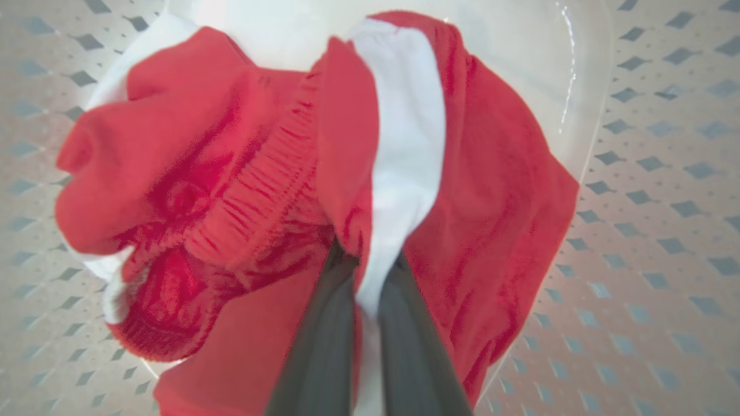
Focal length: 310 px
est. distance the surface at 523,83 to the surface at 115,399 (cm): 24
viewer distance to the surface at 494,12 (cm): 13
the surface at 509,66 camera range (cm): 14
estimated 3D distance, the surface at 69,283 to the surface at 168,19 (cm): 12
